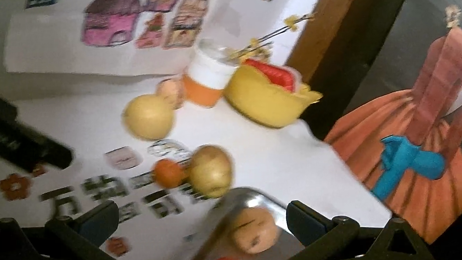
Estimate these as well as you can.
**Where along the depth axis is the metal tray at [212, 243], counting from the camera in cm? Tell me briefly.**
Maybe 22.9 centimetres.

**Before the grasp: does the tan fruit at [148, 116] fit within a 3.2 centimetres grip aperture? Write 1 for yes and 0 for no.**
0

**Estimate the real-world distance between the metal tray at [212, 243] and the tan fruit at [148, 116]. Measure in cm. Tell me briefly.**
About 15.7 centimetres.

